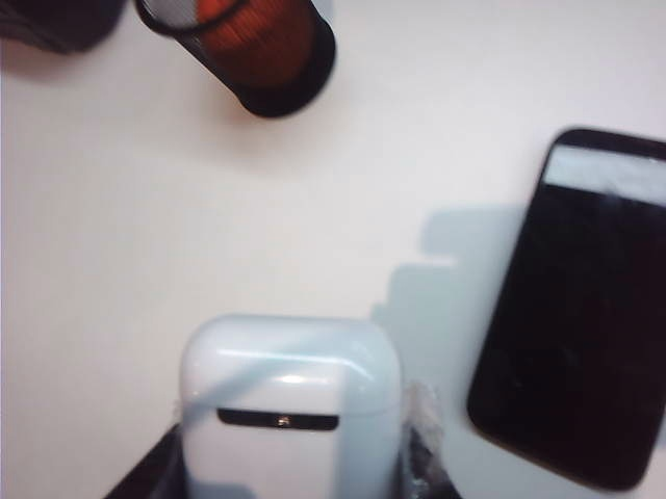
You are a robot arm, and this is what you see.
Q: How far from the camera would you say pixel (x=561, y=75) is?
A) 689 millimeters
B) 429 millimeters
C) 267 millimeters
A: C) 267 millimeters
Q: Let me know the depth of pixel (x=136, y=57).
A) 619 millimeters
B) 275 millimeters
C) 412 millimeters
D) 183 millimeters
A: C) 412 millimeters
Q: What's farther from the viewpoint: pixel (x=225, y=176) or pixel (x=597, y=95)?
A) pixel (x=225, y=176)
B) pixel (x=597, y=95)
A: A) pixel (x=225, y=176)
